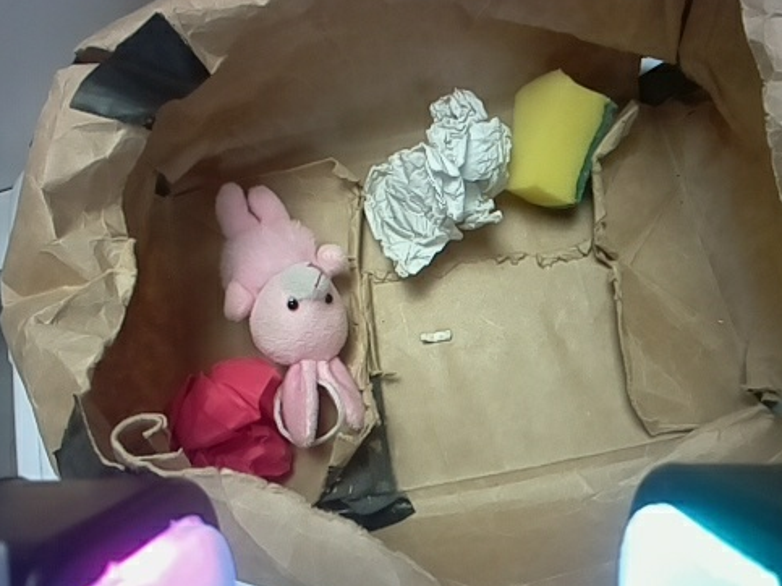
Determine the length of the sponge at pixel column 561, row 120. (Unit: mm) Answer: 52mm
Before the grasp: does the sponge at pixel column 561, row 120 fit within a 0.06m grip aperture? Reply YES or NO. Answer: YES
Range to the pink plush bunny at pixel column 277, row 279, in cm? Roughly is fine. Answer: 20cm
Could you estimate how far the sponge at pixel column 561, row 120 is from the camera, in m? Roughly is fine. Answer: 0.22m
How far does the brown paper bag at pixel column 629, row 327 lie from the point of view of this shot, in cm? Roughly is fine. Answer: 23cm
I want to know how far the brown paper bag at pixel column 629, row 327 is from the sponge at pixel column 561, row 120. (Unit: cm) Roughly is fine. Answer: 9cm
